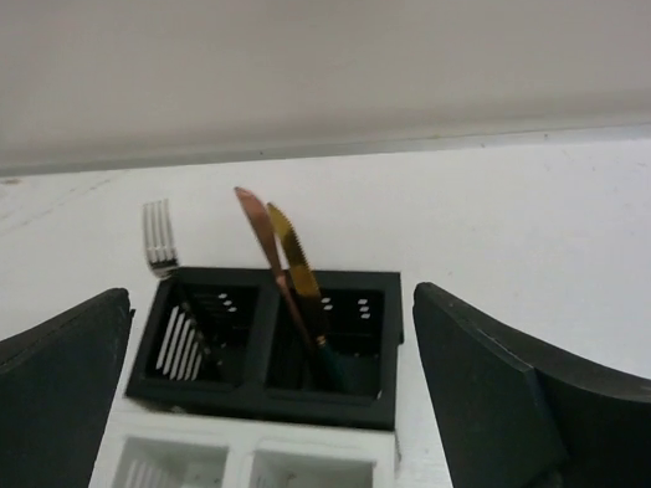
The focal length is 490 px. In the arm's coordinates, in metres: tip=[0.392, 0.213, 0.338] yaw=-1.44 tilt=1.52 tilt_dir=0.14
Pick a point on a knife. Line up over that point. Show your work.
Knife: at (303, 278)
Spot straight below the gripper: (350, 445)
Error right in the picture ≈ -0.023 m
Error up in the picture ≈ 0.111 m
Picture right, in the arm's axes = (cos(yaw), sin(yaw)) = (cos(-1.44), sin(-1.44)) = (0.130, -0.991)
Picture up, in the arm's axes = (-sin(yaw), cos(yaw)) = (0.991, 0.130)
Move = error right × picture right + error up × picture up = -0.023 × (0.130, -0.991) + 0.111 × (0.991, 0.130) = (0.107, 0.037) m
Goal = tip + move = (0.392, 0.213) + (0.107, 0.037) = (0.499, 0.250) m
Distance to move = √(0.107² + 0.037²) = 0.113 m
Lined up already (within 0.02 m)? 0.113 ≥ 0.02, so no
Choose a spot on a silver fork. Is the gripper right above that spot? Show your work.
Silver fork: at (157, 226)
Spot straight below the gripper: (350, 445)
Error right in the picture ≈ -0.127 m
Error up in the picture ≈ 0.153 m
Picture right, in the arm's axes = (cos(yaw), sin(yaw)) = (cos(-1.44), sin(-1.44)) = (0.130, -0.991)
Picture up, in the arm's axes = (-sin(yaw), cos(yaw)) = (0.991, 0.130)
Move = error right × picture right + error up × picture up = -0.127 × (0.130, -0.991) + 0.153 × (0.991, 0.130) = (0.135, 0.146) m
Goal = tip + move = (0.392, 0.213) + (0.135, 0.146) = (0.527, 0.359) m
Distance to move = √(0.135² + 0.146²) = 0.199 m
Lined up (within 0.02 m)? 0.199 ≥ 0.02, so no
